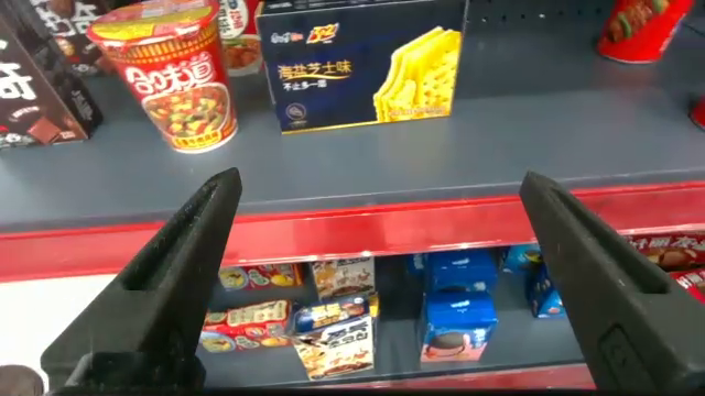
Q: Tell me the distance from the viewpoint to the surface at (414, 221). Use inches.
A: About 10.6 inches
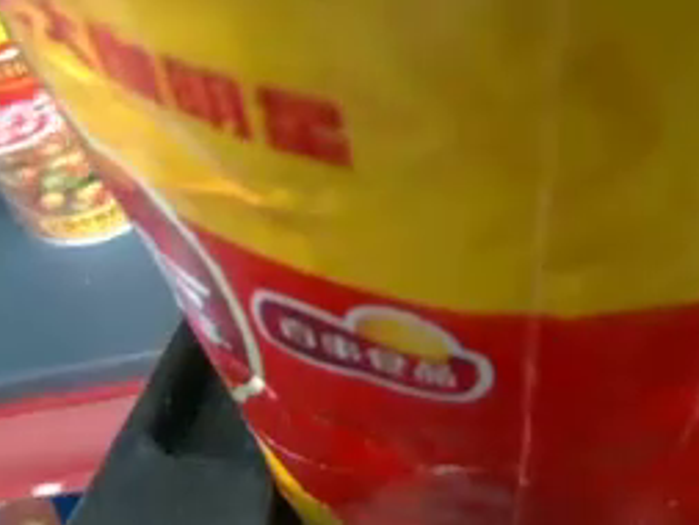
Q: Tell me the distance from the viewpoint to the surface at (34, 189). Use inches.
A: About 14.7 inches
